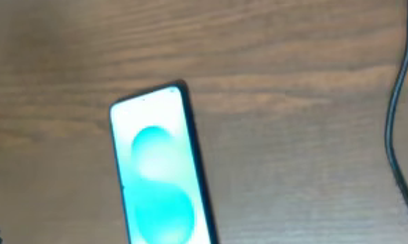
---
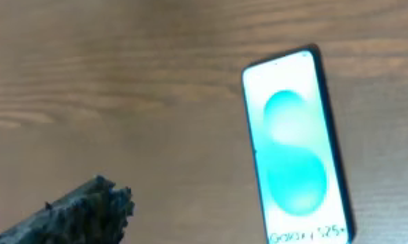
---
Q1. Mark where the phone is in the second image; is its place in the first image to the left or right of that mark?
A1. left

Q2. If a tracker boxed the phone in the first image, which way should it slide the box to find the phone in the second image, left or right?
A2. right

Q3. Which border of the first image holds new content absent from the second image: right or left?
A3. right

